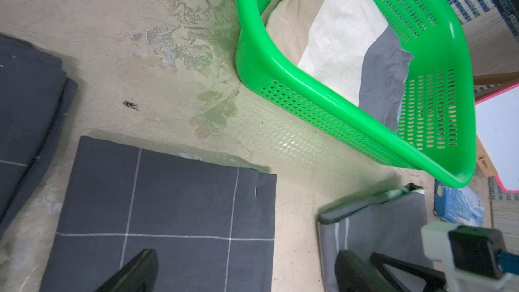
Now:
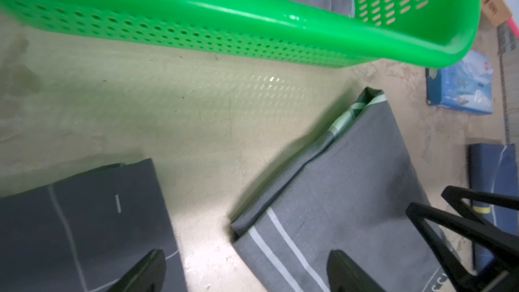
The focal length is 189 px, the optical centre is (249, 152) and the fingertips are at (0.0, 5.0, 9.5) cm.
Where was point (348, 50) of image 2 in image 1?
[394, 154]
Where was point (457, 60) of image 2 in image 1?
[460, 186]
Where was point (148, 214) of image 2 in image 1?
[267, 206]
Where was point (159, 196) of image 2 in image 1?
[275, 198]
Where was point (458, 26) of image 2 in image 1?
[462, 168]
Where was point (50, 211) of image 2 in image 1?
[231, 182]
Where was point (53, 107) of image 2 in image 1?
[238, 126]
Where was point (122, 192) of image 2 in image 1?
[258, 188]
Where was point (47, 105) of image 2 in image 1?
[236, 125]
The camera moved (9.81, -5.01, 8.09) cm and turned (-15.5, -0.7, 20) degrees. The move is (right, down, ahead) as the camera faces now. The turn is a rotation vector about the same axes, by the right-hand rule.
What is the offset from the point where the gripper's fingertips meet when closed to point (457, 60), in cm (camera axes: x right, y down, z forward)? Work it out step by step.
In image 1: (460, 186)
Lens distortion: small
Without the rotation = (460, 186) rotated by (15.5, 0.7, -20) degrees = (464, 57)
Shift in x = 464 - 457 = 7 px, too small to triangulate
Estimated depth: about 14.6 cm
Right of the camera: about 16.1 cm
Down from the camera: about -6.6 cm
From the fingertips = (right, down, depth) - fingertips = (16.1, -6.6, 14.6) - (0.0, 5.0, 9.5) = (16.1, -11.6, 5.1) cm
Is that point where the fingertips would close? no
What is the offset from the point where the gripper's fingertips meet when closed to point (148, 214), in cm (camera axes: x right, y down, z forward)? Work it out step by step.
In image 1: (267, 206)
Lens distortion: small
Without the rotation = (267, 206) rotated by (15.5, 0.7, -20) degrees = (277, 145)
Shift in x = 277 - 148 = 129 px
Pixels from centre = 277 - 249 = 28 px
Depth = (focal length * move right - pixels from centre * move ahead) / shift = (189 * 9.81 - 28 * 8.09) / 129 = (1854.09 - 226.52) / 129 = 1627.57 / 129 = 12.6 cm
Right of the camera: about -6.8 cm
Down from the camera: about 3.9 cm
From the fingertips = (right, down, depth) - fingertips = (-6.8, 3.9, 12.6) - (0.0, 5.0, 9.5) = (-6.8, -1.1, 3.1) cm
Is that point where the fingertips would close? no
